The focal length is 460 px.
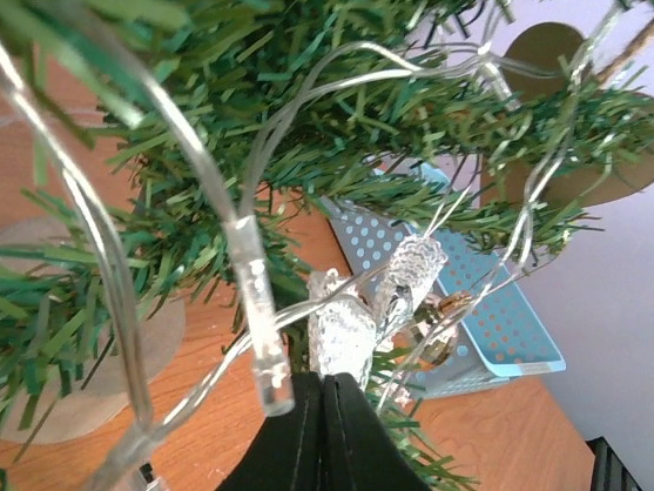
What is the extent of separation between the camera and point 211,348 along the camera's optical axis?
0.30m

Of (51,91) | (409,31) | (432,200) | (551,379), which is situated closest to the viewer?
(409,31)

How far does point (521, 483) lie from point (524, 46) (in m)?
0.43

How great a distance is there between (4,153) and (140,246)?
0.24m

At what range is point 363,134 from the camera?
0.450 ft

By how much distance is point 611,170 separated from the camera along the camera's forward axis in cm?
15.1

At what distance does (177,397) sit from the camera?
0.850ft

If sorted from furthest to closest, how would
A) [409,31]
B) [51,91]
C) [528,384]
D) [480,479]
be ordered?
[528,384] → [480,479] → [51,91] → [409,31]

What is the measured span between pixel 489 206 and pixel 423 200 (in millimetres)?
30

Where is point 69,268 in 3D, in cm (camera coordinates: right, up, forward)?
(-5.1, -0.4, 8.9)

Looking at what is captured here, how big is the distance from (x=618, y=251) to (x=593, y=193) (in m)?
0.59

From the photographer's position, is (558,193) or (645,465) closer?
(558,193)

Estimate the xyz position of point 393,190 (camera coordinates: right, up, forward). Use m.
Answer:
(0.024, 0.020, 0.168)

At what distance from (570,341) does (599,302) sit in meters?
0.07

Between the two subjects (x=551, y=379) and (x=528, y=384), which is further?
(x=551, y=379)

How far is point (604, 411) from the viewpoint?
0.68 meters

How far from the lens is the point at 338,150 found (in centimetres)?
14.0

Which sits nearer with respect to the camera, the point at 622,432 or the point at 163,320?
the point at 163,320

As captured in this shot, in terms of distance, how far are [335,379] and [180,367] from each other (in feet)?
0.69

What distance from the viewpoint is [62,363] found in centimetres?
7.4

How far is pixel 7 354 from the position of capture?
0.07 meters

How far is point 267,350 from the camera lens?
6.5 cm

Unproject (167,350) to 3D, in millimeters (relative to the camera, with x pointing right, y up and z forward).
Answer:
(-75, -49, 214)
